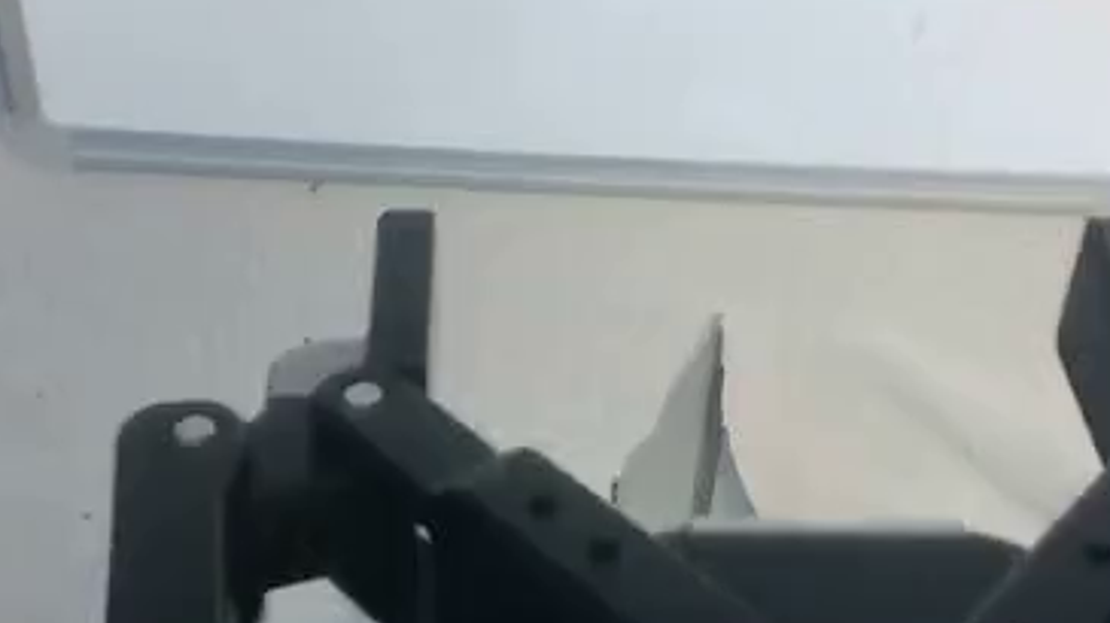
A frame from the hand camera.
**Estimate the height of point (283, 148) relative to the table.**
It's 0.000 m up.

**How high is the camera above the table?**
The camera is at 0.508 m.

